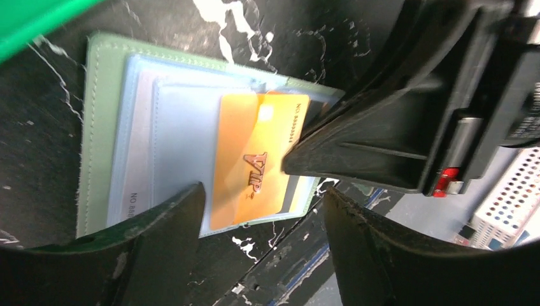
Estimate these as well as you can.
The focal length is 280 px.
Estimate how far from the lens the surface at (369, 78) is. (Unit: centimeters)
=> 16.5 cm
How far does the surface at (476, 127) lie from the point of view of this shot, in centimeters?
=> 13.4 cm
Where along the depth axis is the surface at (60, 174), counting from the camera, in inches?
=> 4.6 in
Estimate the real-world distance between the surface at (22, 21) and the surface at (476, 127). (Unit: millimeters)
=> 178 mm
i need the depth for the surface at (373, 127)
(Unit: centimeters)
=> 15.2 cm
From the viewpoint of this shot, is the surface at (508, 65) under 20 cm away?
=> yes
